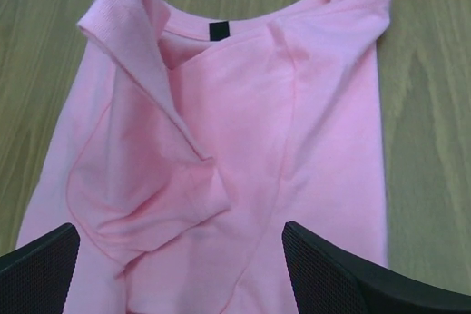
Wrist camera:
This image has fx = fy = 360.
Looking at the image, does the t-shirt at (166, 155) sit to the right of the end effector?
no
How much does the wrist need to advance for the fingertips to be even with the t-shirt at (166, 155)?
0.082 m more.
